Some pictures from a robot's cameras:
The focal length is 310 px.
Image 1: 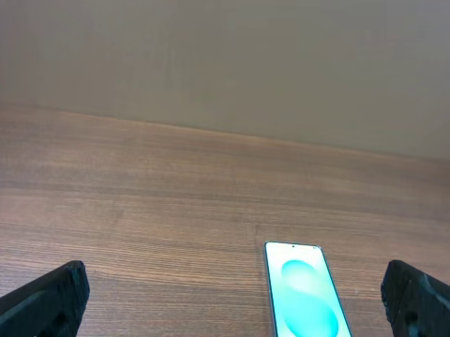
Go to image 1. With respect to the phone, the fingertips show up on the left side of the frame.
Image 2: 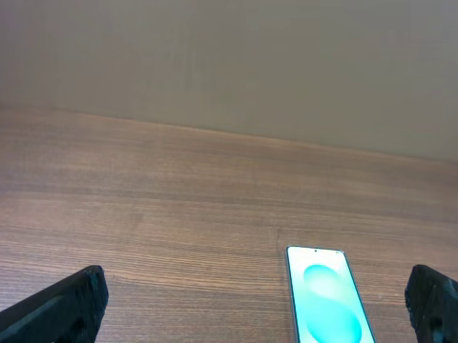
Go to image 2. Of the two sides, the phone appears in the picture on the right.
